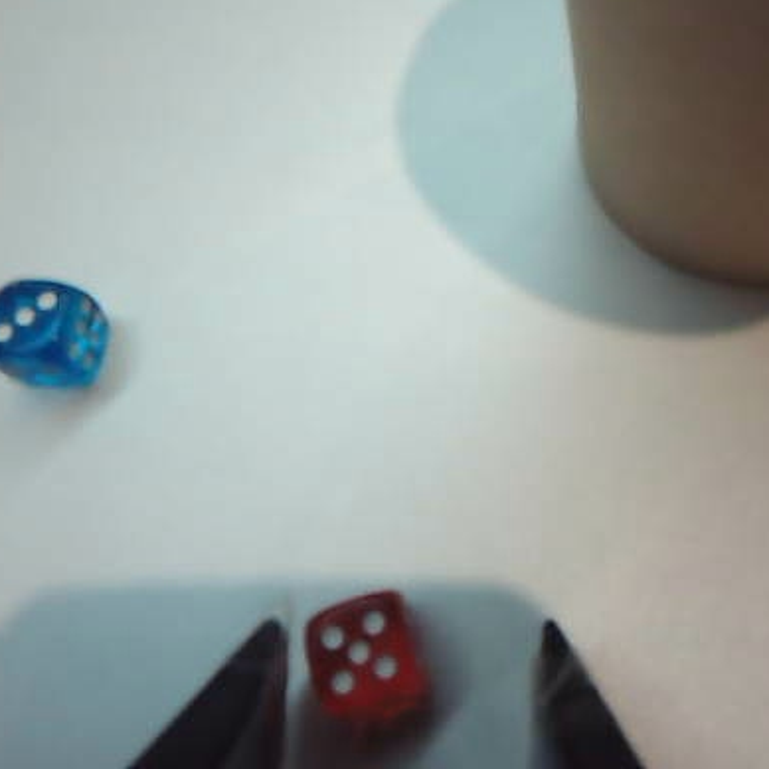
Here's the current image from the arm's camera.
how do i move the hand so it points straight at the red die located at (366, 657), left/right and up/down
[cm] Just the number. Positive means right and down. Answer: -0.5, 0.5
Estimate how far from the lens the red die located at (366, 657) is. [cm] Just the number. Answer: 10.1
